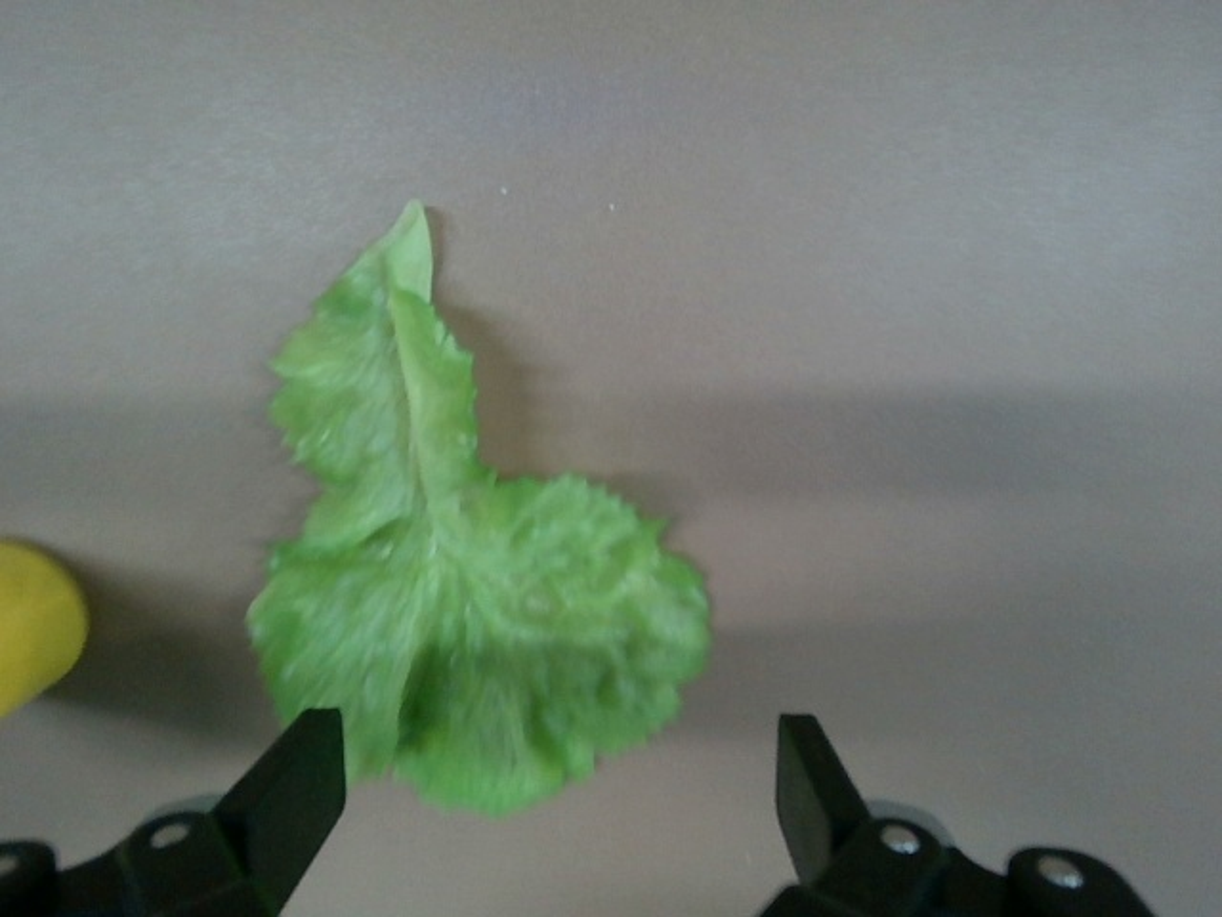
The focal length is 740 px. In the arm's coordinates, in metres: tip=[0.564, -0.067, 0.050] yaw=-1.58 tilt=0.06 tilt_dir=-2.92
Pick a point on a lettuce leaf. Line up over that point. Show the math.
Lettuce leaf: at (503, 631)
Where the gripper would land: (573, 643)
Gap right in the image ~ -0.020 m
Gap up in the image ~ 0.005 m
Image right, in the arm's axes = (cos(yaw), sin(yaw)) = (cos(-1.58), sin(-1.58)) = (-0.009, -1.000)
Image up, in the arm's axes = (-sin(yaw), cos(yaw)) = (1.000, -0.009)
Move = gap right * image right + gap up * image up = -0.020 * (-0.009, -1.000) + 0.005 * (1.000, -0.009) = (0.005, 0.020) m
New position = tip + move = (0.564, -0.067) + (0.005, 0.020) = (0.569, -0.047) m
Length of the move = sqrt(0.005**2 + 0.020**2) = 0.021 m
Already lined up (within 0.02 m)? 0.021 >= 0.02, so no
